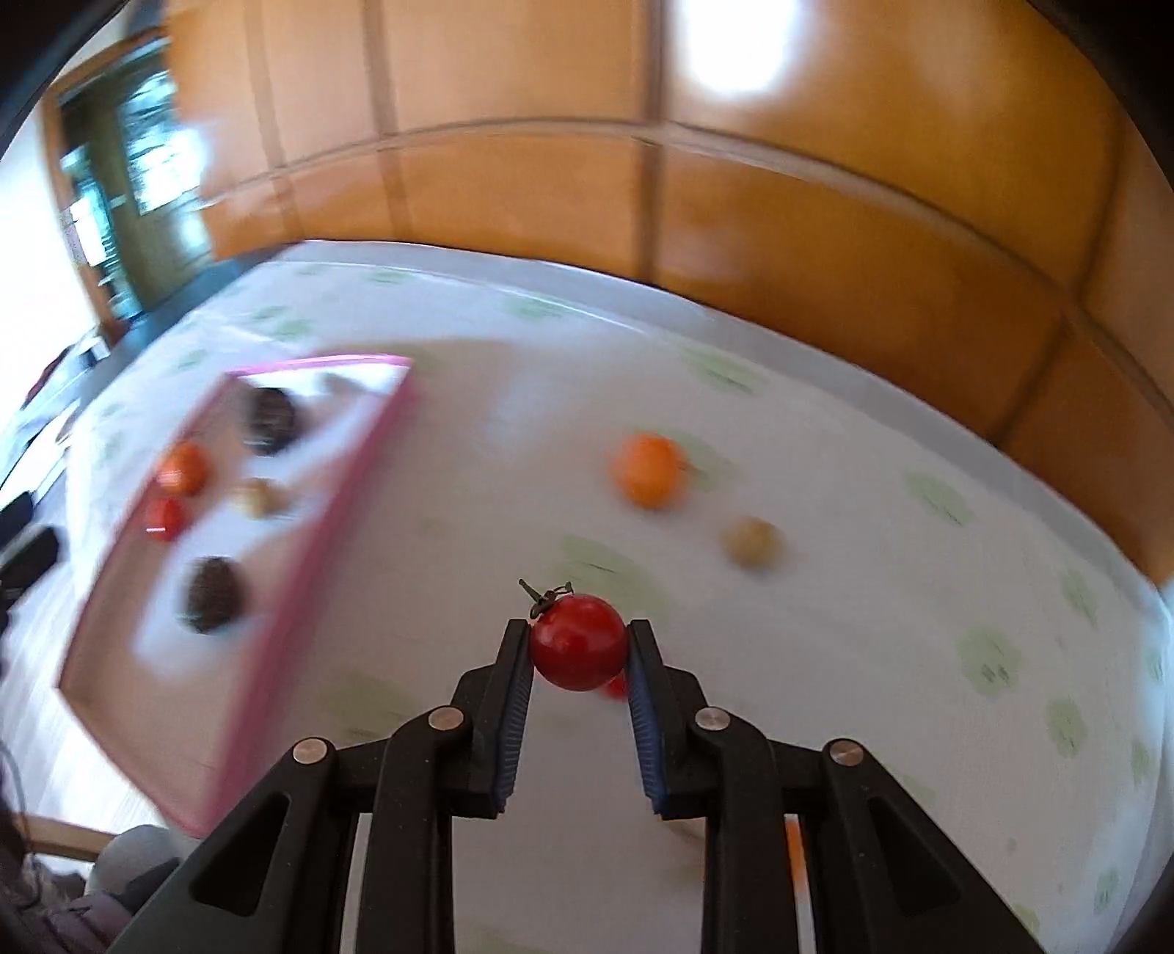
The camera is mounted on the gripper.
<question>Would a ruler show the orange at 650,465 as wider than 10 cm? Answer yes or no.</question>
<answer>no</answer>
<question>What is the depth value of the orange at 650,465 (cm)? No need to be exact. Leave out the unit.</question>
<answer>22</answer>
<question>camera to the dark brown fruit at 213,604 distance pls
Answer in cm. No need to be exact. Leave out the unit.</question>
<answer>17</answer>
